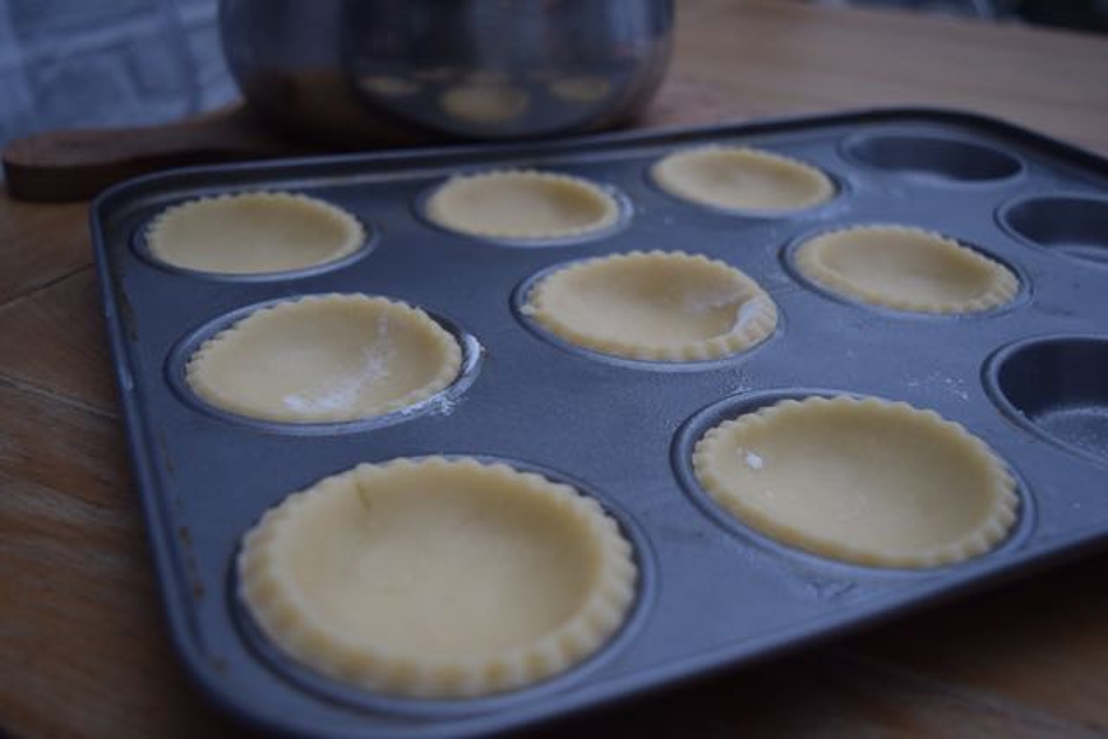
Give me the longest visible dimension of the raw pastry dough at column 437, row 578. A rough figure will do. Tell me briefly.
About 71 mm.
